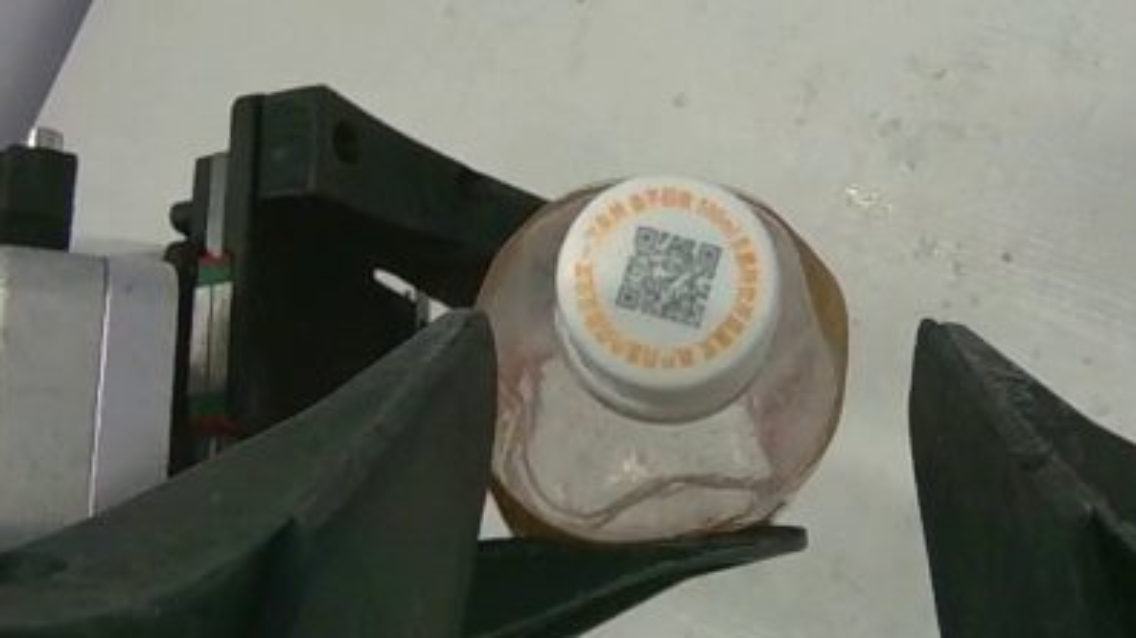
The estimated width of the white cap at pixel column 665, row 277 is 2.8 centimetres.
